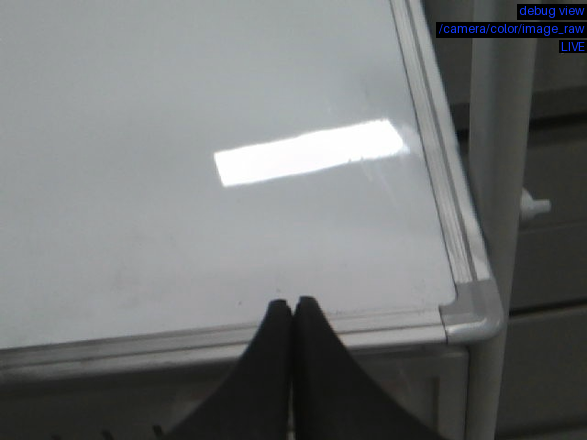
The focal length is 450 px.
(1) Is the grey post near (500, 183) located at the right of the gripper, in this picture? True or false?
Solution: True
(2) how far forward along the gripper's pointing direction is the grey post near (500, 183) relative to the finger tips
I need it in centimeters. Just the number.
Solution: 12.4
